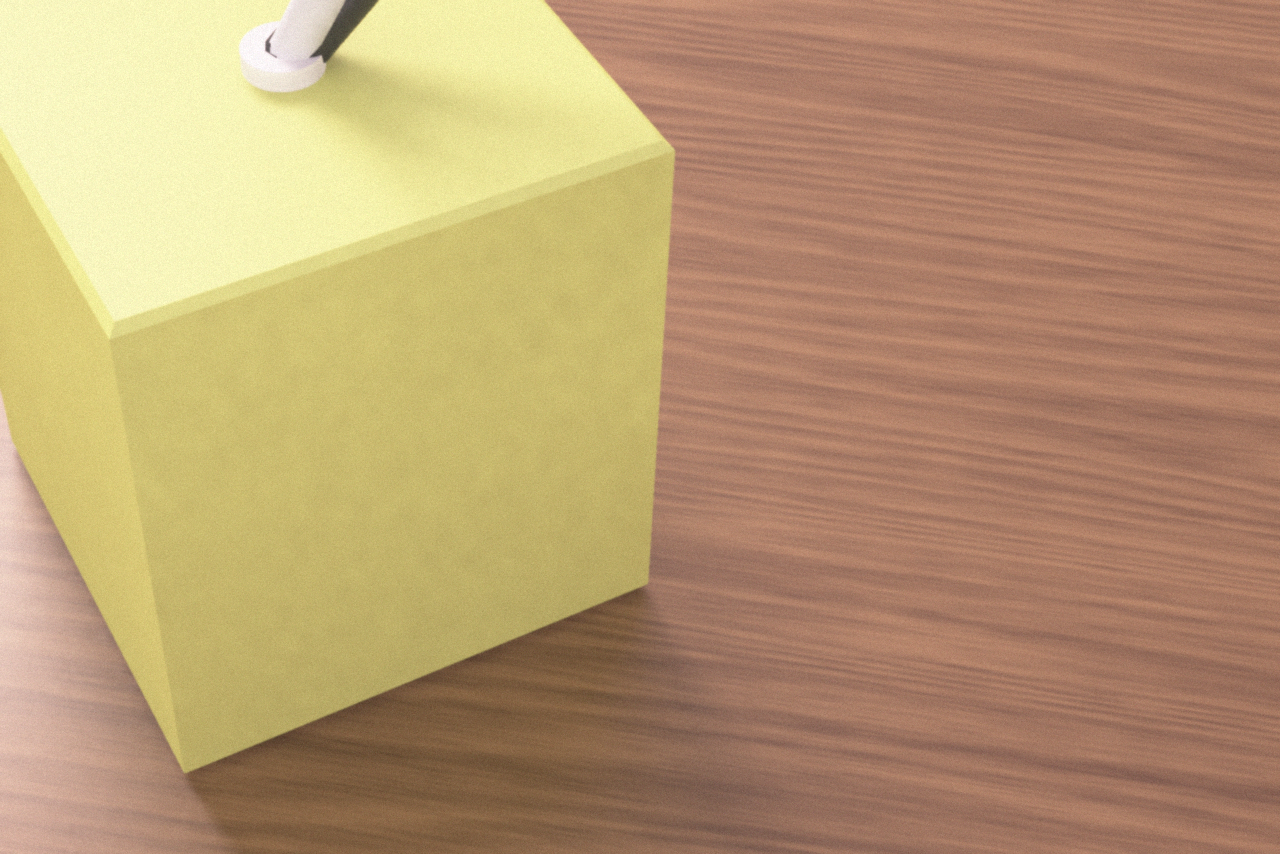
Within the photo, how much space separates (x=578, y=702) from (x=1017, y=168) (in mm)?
236

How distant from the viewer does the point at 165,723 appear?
53.1 centimetres

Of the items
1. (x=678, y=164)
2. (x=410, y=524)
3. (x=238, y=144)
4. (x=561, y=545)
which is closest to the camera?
(x=238, y=144)

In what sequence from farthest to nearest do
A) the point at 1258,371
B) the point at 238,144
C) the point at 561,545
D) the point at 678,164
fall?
the point at 678,164, the point at 1258,371, the point at 561,545, the point at 238,144

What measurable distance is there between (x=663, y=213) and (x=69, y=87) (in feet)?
0.407

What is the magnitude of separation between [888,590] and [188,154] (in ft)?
0.688

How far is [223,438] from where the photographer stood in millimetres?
466

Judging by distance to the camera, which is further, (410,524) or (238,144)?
(410,524)

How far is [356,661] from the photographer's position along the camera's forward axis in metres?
0.536

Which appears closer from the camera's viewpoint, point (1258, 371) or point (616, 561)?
point (616, 561)

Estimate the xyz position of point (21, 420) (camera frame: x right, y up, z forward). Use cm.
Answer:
(-15.0, 0.2, 57.2)

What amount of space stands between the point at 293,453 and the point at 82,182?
6.8cm

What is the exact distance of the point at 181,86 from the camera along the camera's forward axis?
48.2 centimetres

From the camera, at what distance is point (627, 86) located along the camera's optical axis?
2.340ft

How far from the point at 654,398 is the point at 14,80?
15.3 cm

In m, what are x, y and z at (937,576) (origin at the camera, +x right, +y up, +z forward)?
(0.074, -0.037, 0.583)

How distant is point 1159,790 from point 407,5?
0.803 feet

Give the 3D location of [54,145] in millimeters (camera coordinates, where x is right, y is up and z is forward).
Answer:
(-116, 56, 468)

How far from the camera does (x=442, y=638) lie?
547 millimetres

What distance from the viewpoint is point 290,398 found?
1.535ft

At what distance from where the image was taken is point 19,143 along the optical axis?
0.468 m

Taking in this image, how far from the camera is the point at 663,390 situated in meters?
0.624
